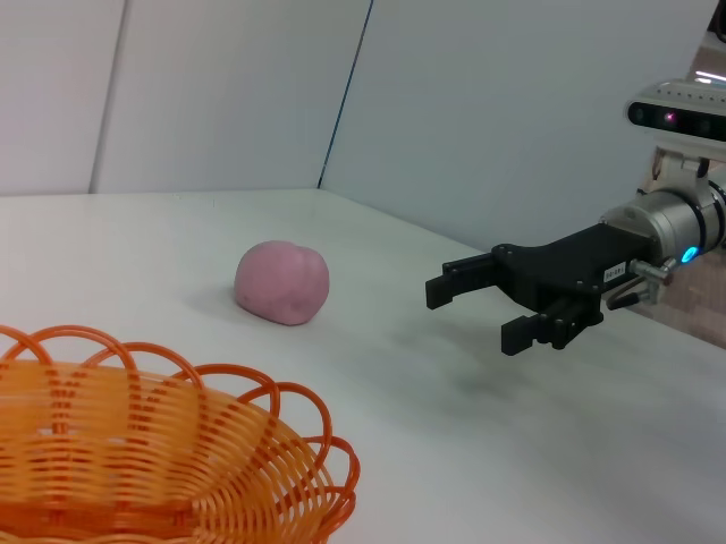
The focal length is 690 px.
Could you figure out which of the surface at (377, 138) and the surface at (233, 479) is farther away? surface at (377, 138)
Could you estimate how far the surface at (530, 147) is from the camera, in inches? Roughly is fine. 32
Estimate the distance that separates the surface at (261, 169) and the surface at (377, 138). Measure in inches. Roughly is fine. 7
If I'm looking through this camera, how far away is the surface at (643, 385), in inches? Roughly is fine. 21
